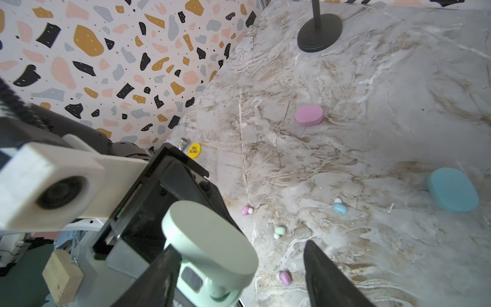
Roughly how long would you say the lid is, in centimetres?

5.4 centimeters.

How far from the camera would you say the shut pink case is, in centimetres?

39.0 centimeters.

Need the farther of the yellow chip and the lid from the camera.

The yellow chip.

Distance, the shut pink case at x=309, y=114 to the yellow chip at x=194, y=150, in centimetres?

35.3 centimeters.

